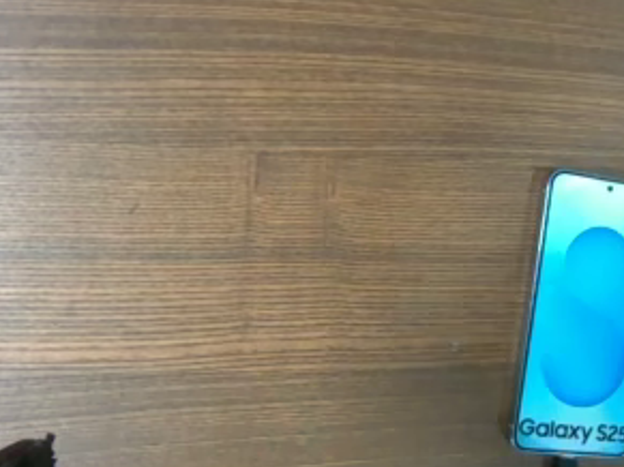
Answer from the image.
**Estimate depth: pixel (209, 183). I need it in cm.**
32.7

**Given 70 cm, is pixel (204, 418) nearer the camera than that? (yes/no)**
yes

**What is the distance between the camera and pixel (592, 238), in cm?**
34.8

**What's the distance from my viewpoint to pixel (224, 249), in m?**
0.329

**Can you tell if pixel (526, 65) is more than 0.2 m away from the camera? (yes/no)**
yes

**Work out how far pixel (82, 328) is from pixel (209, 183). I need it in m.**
0.085

